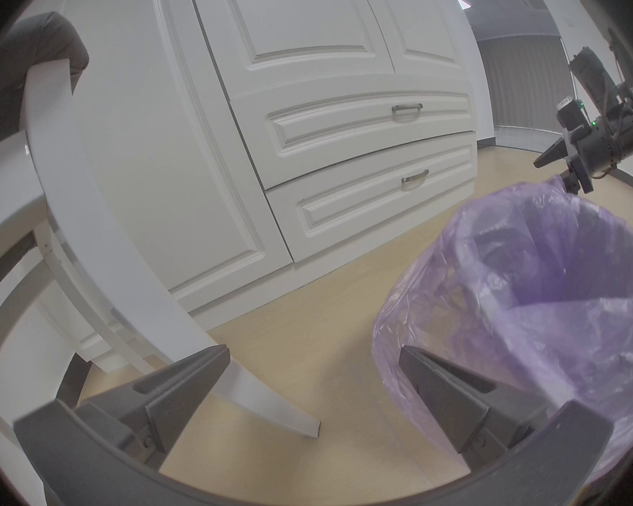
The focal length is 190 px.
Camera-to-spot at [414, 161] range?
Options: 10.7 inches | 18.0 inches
18.0 inches

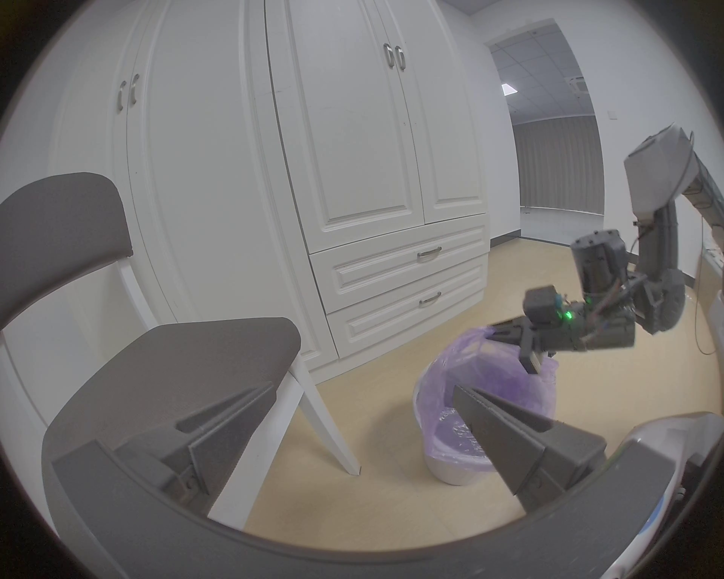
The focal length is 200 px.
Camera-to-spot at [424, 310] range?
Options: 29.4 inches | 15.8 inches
29.4 inches

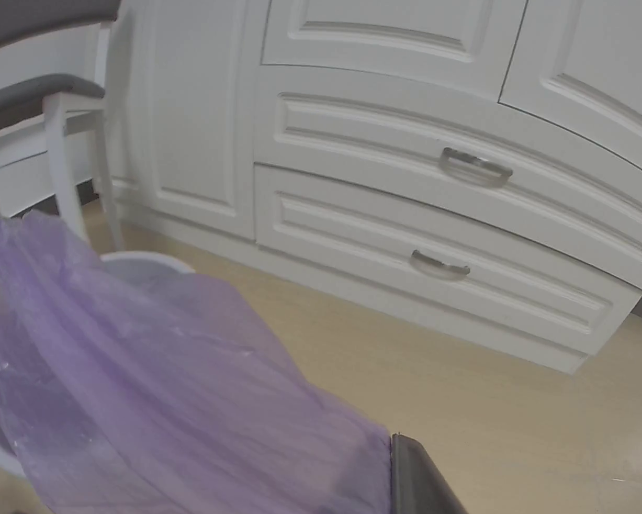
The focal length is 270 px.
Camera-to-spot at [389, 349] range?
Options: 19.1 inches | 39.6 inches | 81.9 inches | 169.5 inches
19.1 inches

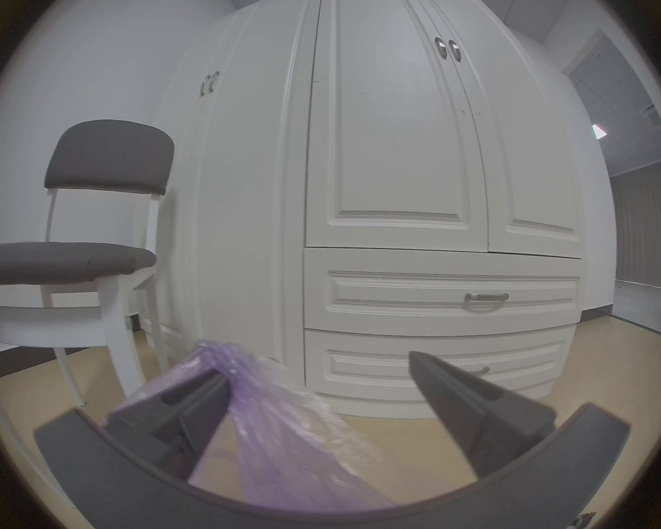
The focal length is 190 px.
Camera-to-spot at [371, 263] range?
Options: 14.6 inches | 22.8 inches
14.6 inches

